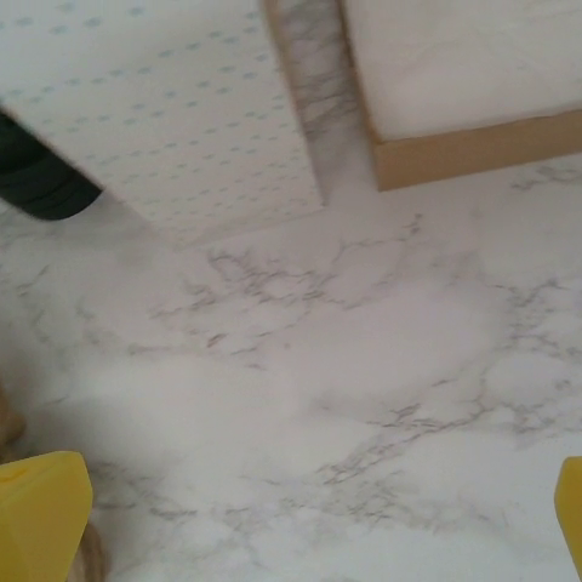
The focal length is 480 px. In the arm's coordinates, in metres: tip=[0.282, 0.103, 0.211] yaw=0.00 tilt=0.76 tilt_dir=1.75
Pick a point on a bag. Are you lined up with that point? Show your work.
Bag: at (138, 109)
Where the gripper would land, going straight down: (379, 461)
Error right in the picture ≈ -0.087 m
Error up in the picture ≈ 0.139 m
Picture right, in the arm's axes = (cos(yaw), sin(yaw)) = (cos(0.00), sin(0.00)) = (1.000, 0.000)
Picture up, in the arm's axes = (-sin(yaw), cos(yaw)) = (0.000, 1.000)
Move = error right · picture right + error up · picture up = -0.087 · (1.000, 0.000) + 0.139 · (0.000, 1.000) = (-0.087, 0.139) m
Goal = tip + move = (0.282, 0.103) + (-0.087, 0.139) = (0.195, 0.242) m
Distance to move = √((-0.087)² + 0.139²) = 0.164 m
Lined up (within 0.02 m)? 0.164 ≥ 0.02, so no
